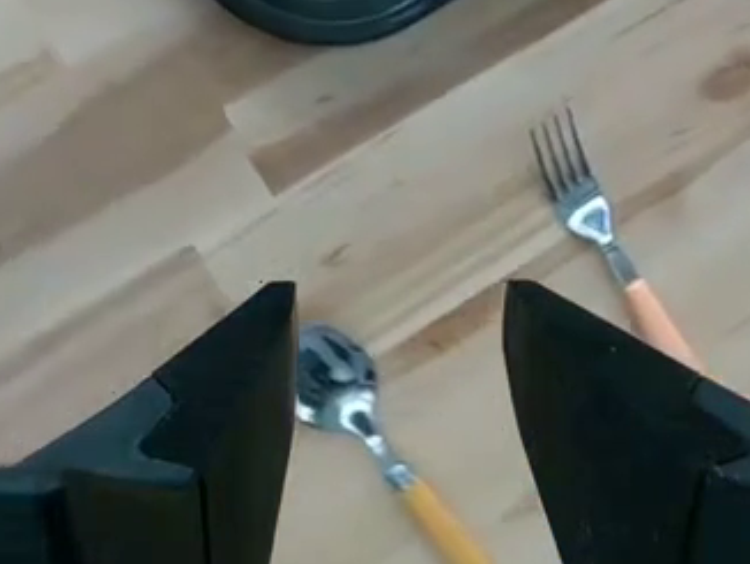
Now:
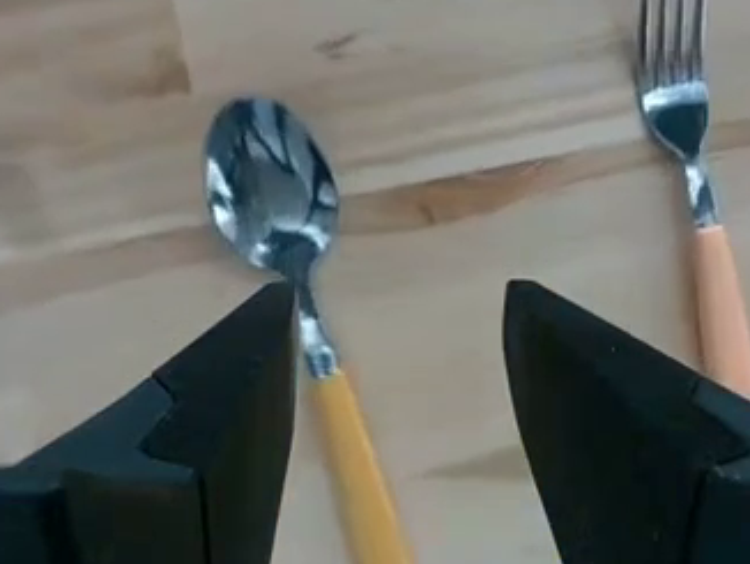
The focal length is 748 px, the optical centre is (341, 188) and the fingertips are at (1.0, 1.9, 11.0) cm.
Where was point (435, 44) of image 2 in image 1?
[404, 228]
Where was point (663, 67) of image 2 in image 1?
[565, 183]
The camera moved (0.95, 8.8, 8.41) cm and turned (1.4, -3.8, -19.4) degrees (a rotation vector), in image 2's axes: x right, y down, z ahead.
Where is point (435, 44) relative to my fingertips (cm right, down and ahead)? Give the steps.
Same point in image 1: (404, 228)
Lens distortion: small
With the camera's turn undone = (404, 228) rotated by (-1.4, 3.8, 19.4) degrees = (433, 274)
Disparity in y = 274 − 44 = 230 px
Pixels from centre = 274 − 188 = 86 px
Depth = (focal length × move down − pixels from centre × move ahead) ÷ disparity = (748 × 8.8 − 86 × 8.41) ÷ 230 = (6582.4 − 723.26) ÷ 230 = 5859.14 ÷ 230 = 25.5 cm
Right of the camera = (x − centre x) × depth ÷ focal length = (435 − 341) × 25.5 ÷ 748 = 3.2 cm
Down from the camera = (y − centre y) × depth ÷ focal length = (44 − 188) × 25.5 ÷ 748 = -4.9 cm
Offset = (right, down, depth) − fingertips = (3.2, -4.9, 25.5) − (1.0, 1.9, 11.0) = (2.2, -6.8, 14.5) cm
Between the fingers? no
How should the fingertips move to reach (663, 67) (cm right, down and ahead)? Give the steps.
Same point in image 1: (565, 183)
Lens distortion: small
With the camera's turn undone = (565, 183) rotated by (-1.4, 3.8, 19.4) degrees = (605, 286)
Disparity in y = 286 − 67 = 219 px
Pixels from centre = 286 − 188 = 98 px
Depth = (focal length × move down − pixels from centre × move ahead) ÷ disparity = (748 × 8.8 − 98 × 8.41) ÷ 219 = (6582.4 − 824.18) ÷ 219 = 5758.22 ÷ 219 = 26.3 cm
Right of the camera = (x − centre x) × depth ÷ focal length = (663 − 341) × 26.3 ÷ 748 = 11.3 cm
Down from the camera = (y − centre y) × depth ÷ focal length = (67 − 188) × 26.3 ÷ 748 = -4.3 cm
Offset = (right, down, depth) − fingertips = (11.3, -4.3, 26.3) − (1.0, 1.9, 11.0) = (10.3, -6.2, 15.3) cm
Between the fingers? no
